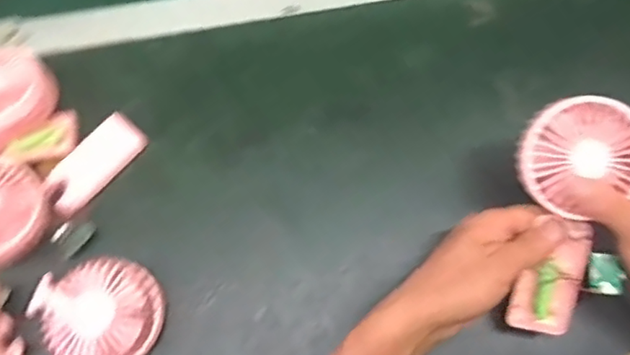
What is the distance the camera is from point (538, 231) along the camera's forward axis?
41.0 cm

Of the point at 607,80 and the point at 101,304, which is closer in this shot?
the point at 101,304

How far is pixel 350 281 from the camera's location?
20.01 inches

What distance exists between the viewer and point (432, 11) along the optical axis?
55.4cm

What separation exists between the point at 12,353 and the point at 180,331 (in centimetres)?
13.7

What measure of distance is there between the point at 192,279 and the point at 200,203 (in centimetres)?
7.0

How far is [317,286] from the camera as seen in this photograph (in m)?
0.506

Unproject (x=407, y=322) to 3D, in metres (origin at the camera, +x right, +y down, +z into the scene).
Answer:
(0.065, 0.101, 0.395)

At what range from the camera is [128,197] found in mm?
537

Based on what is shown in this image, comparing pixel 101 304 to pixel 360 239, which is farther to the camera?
pixel 360 239

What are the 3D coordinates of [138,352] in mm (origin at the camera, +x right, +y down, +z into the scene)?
(-143, 142, 473)

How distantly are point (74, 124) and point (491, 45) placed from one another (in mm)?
407

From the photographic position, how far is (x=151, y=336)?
1.579 feet

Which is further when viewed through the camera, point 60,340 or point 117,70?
point 117,70

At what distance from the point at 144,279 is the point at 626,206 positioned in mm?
383

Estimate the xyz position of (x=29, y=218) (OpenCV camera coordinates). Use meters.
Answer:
(-0.245, 0.035, 0.506)

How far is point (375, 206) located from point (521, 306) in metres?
0.154

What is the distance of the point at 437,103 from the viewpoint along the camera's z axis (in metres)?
0.544

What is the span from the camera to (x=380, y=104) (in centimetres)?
54.5

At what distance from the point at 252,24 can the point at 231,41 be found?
26 mm

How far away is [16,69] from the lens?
537 mm
